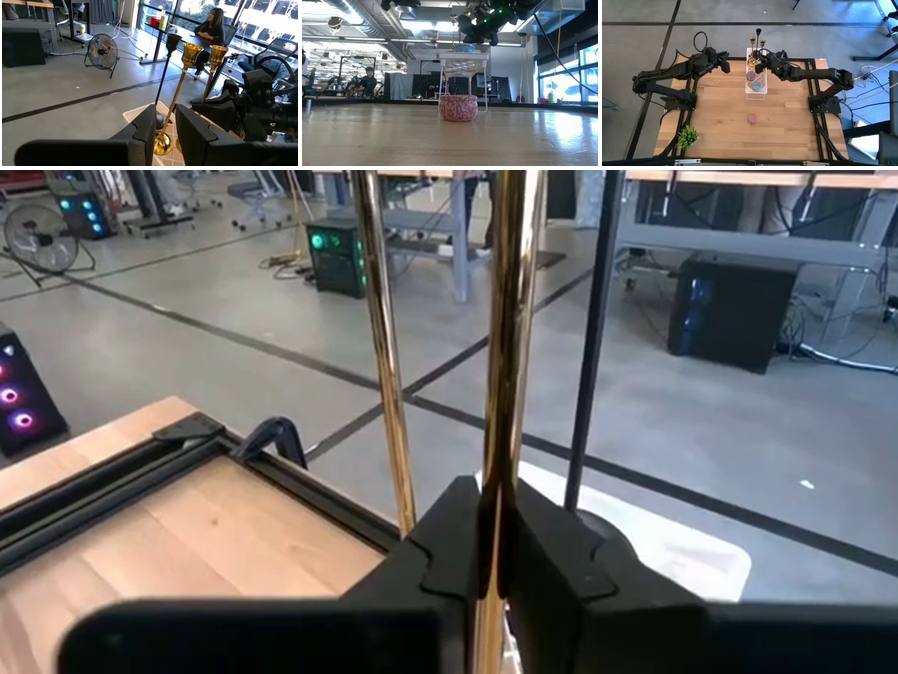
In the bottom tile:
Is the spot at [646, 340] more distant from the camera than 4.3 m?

Nope.

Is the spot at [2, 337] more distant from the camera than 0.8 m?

Yep.

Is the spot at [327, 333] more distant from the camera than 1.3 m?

Yep.

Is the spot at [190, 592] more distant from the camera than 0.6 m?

Nope.

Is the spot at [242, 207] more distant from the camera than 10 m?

Nope.

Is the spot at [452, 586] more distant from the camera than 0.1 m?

Nope.

